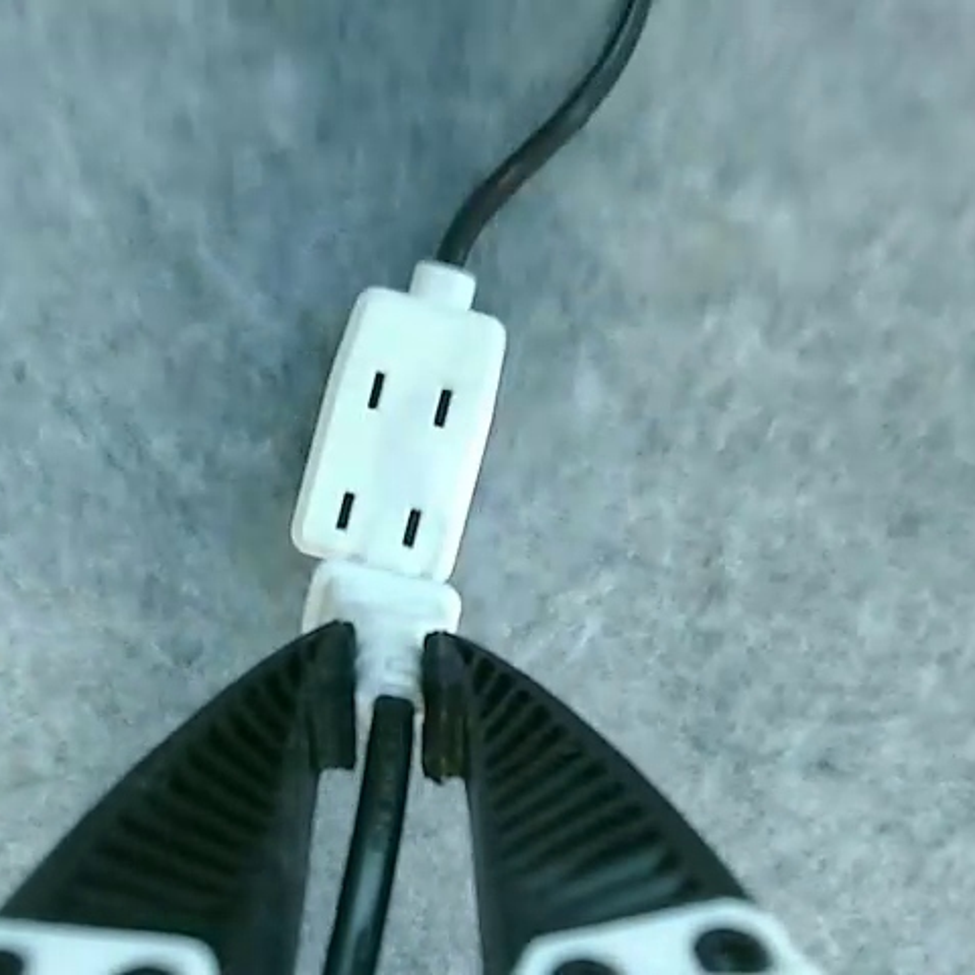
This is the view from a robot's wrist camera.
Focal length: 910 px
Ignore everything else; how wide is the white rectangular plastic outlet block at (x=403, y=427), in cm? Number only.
3.0
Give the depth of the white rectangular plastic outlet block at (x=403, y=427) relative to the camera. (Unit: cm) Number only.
16.0
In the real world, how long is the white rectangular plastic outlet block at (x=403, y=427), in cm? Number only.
5.4
